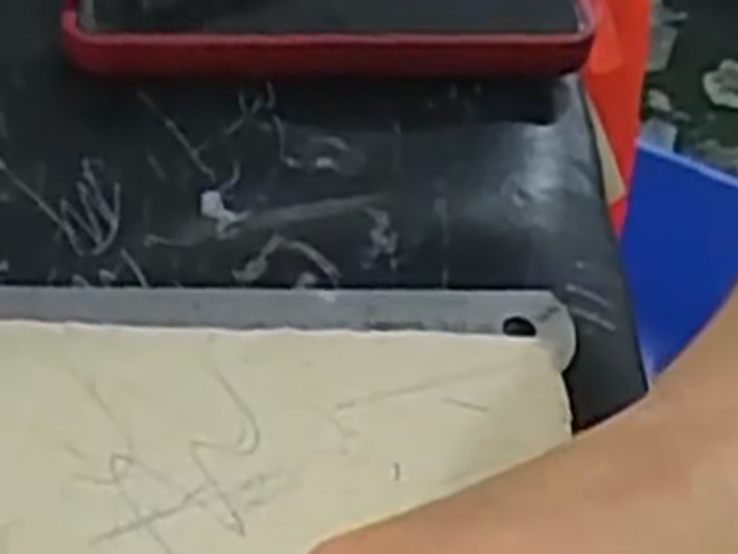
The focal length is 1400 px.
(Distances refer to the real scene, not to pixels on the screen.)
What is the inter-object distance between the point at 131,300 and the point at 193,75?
10.0 cm

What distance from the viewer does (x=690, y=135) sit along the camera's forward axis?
181.9 cm

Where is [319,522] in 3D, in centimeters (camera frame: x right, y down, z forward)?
(-1.0, 4.9, 27.8)

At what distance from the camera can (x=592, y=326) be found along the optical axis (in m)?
0.37

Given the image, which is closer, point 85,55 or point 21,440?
point 21,440

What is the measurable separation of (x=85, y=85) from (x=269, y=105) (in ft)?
0.19

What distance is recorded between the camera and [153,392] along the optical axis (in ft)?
0.98

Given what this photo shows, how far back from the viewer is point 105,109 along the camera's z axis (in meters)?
0.42

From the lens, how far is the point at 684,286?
1358mm

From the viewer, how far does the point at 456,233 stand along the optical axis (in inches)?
14.98

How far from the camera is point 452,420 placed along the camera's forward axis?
0.987 ft

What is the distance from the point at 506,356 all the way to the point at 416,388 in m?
0.02

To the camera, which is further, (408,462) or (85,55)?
(85,55)

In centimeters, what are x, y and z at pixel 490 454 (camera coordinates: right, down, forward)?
(2.5, 3.7, 29.4)

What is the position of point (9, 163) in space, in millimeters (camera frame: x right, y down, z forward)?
(-102, -32, 393)

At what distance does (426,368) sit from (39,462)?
0.287 feet

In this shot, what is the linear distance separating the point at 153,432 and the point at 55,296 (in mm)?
76

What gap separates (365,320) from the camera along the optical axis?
0.36m

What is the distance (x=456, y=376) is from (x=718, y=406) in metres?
0.14

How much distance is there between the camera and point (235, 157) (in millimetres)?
403
